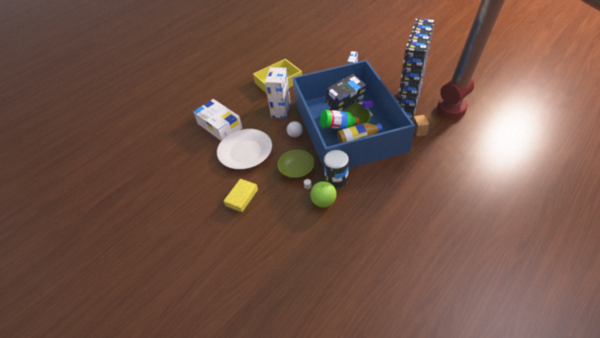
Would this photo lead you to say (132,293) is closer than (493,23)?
Yes

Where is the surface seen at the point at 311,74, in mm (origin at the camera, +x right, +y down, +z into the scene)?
(44, -360, 1399)

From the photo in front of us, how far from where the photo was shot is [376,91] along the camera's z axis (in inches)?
55.18

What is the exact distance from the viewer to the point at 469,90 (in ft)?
4.223

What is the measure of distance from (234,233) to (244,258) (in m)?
0.095

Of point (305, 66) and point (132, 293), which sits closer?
point (132, 293)

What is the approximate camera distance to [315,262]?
3.347 feet

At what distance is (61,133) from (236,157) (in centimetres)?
76.0

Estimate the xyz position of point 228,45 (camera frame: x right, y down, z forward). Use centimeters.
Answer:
(-35.6, -61.0, 182.2)

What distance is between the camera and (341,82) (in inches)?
52.43

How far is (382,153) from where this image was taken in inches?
48.26

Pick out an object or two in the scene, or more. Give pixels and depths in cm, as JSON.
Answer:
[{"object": "can", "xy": [336, 168], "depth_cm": 110.1}, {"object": "ball", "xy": [294, 129], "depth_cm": 131.1}, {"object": "box", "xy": [217, 119], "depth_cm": 135.9}]

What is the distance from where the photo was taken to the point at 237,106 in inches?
58.96

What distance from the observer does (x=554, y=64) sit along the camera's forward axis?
4.952ft

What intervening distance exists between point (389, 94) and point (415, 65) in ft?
0.479

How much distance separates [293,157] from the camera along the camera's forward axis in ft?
4.173

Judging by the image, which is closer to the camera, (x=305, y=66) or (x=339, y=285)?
(x=339, y=285)

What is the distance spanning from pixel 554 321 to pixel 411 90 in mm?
760
